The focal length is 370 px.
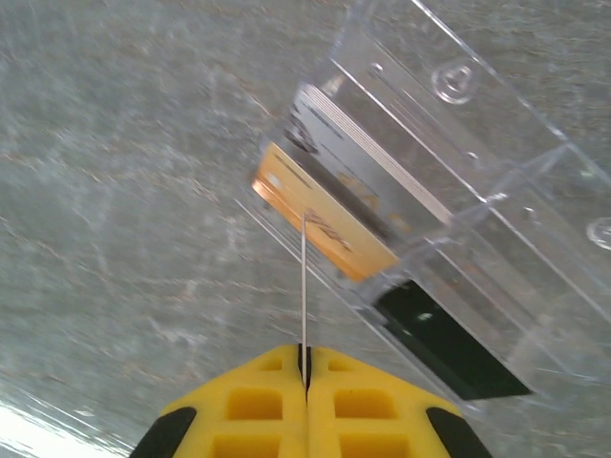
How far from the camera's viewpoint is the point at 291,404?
65mm

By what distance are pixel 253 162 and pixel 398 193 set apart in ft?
0.340

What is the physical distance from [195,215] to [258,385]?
0.172 metres

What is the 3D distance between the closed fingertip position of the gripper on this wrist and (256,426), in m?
0.036

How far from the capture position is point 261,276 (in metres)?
0.227

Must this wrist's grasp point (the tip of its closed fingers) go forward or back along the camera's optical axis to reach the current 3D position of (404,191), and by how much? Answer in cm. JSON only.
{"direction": "forward", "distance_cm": 7.0}

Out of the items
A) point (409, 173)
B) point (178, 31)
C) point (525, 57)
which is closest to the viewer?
point (409, 173)

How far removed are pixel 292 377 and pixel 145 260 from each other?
17.6cm

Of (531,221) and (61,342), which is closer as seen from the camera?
(61,342)

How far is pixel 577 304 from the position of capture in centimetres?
24.3

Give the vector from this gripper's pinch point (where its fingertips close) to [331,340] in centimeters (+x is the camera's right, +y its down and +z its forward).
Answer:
(1.3, 3.4, 13.3)

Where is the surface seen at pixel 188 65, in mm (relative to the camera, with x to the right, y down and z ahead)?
(-77, -103, 237)

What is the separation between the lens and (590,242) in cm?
24.8

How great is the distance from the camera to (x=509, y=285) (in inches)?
9.44

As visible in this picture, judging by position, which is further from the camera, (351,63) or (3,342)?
(3,342)

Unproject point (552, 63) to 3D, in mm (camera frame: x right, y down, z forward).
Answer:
(172, -115, 261)

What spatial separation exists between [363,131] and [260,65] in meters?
0.114

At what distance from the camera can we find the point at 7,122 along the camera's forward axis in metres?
0.223

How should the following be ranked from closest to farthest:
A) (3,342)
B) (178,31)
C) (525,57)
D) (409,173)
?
1. (409,173)
2. (3,342)
3. (178,31)
4. (525,57)

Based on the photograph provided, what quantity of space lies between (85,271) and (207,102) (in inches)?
4.96

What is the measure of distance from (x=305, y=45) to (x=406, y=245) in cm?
15.0

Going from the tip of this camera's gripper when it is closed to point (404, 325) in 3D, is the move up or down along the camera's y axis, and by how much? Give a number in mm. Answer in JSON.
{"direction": "down", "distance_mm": 20}

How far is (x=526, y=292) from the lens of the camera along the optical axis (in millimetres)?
240

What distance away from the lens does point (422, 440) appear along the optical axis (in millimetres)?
55

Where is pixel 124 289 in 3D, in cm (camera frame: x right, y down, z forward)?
(-10.9, 3.8, 21.9)

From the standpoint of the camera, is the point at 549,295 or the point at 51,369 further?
the point at 549,295

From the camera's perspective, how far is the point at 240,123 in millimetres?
236
